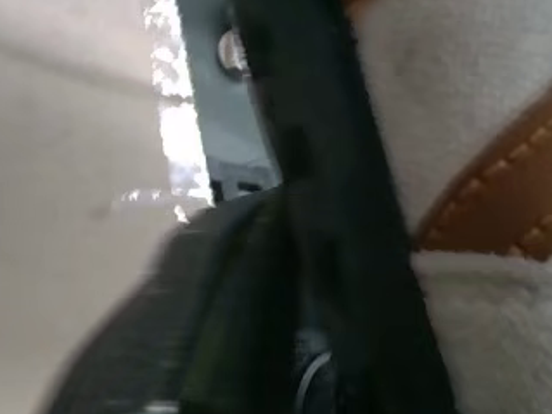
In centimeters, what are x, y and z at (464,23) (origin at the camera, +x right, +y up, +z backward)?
(2.0, 1.9, -7.0)

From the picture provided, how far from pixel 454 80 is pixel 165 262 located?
3.8cm

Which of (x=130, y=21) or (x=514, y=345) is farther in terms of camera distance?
(x=130, y=21)

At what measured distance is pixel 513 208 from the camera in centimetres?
6.9

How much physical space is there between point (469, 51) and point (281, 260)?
0.114ft

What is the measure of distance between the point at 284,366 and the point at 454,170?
34 millimetres

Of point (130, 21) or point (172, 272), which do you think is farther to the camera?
point (130, 21)

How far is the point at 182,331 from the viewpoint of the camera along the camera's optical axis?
0.229ft

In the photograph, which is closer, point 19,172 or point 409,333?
point 409,333

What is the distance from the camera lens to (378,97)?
7.2 cm

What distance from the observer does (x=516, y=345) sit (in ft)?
0.213

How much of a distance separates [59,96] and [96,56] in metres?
0.032

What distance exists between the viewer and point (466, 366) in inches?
2.64

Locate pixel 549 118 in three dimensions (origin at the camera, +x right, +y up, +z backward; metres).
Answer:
(0.029, 0.009, -0.070)

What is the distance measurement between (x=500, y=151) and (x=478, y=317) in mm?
17

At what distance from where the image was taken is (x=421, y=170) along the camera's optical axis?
0.234ft

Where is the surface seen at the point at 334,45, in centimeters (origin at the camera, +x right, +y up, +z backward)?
(0.6, 1.7, -7.4)

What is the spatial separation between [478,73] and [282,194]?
0.031m

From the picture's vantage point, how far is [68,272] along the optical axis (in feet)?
0.869

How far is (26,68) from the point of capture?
29.2 cm

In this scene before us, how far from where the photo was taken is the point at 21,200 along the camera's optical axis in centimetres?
26.5
